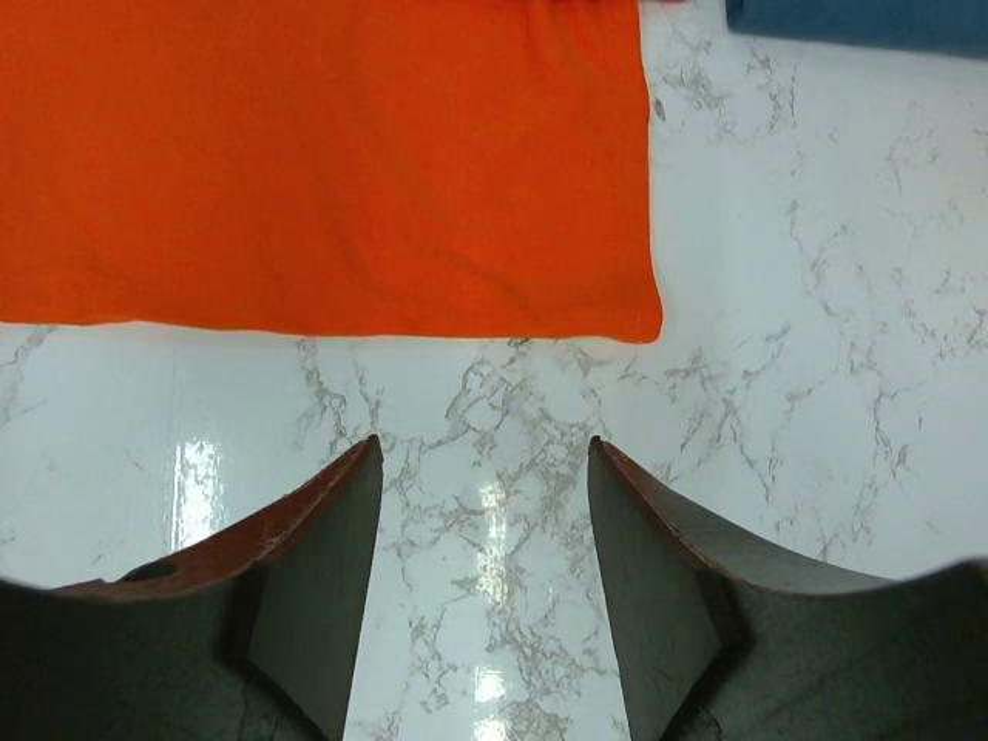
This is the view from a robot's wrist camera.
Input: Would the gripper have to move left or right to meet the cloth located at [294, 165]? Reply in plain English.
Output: To reach the cloth located at [294, 165], the hand has to go left.
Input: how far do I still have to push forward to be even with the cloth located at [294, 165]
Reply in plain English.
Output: The approach depth from the fingertips to the cloth located at [294, 165] is about 183 millimetres.
